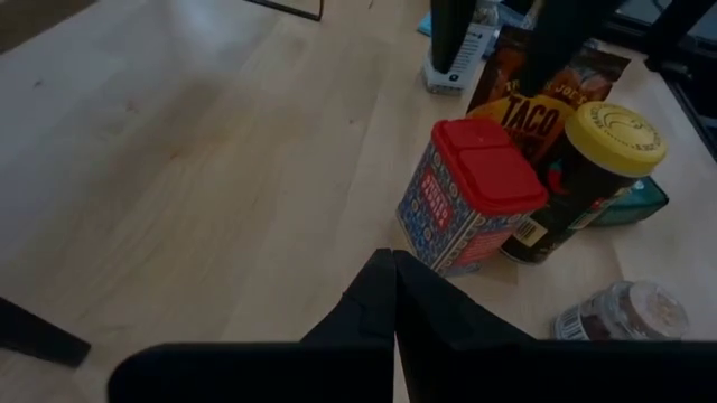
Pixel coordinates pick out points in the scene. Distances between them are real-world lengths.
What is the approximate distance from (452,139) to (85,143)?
24.9 centimetres

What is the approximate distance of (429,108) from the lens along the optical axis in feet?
1.17

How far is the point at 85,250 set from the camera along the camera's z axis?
0.21m

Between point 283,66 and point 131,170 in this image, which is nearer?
point 131,170

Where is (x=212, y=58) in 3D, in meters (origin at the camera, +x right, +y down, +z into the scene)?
(-0.140, -0.137, 0.338)

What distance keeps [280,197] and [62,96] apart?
0.19 m

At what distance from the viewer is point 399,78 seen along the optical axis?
378 mm

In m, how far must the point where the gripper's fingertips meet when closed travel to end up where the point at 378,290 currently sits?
0.03

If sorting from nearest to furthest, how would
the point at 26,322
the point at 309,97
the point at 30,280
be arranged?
the point at 26,322
the point at 30,280
the point at 309,97

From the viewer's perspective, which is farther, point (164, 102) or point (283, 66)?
point (283, 66)

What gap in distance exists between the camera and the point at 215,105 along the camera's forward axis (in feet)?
0.98

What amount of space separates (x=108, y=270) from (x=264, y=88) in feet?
0.64

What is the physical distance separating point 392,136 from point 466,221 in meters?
0.15

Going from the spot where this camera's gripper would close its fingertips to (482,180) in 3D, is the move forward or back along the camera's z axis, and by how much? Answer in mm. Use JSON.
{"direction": "forward", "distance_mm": 75}

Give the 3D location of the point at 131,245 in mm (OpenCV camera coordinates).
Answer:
(-137, 24, 214)

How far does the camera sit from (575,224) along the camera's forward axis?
0.23 m

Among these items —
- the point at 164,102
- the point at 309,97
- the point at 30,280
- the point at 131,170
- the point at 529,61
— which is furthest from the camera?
the point at 309,97

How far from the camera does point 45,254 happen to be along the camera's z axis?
20.1cm

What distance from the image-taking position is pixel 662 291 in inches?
7.55

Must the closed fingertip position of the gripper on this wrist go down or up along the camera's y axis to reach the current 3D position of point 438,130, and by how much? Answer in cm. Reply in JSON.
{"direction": "up", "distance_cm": 6.2}

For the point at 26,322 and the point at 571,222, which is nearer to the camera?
the point at 26,322

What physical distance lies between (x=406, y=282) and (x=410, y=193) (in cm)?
16.0

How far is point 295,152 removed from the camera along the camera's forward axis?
0.937ft

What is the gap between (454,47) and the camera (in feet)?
0.48

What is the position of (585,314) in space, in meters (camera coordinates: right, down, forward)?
(0.128, 0.062, 0.205)

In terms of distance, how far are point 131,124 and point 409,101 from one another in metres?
0.24

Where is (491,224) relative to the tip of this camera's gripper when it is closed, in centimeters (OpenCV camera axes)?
(5.7, -0.9, 7.9)
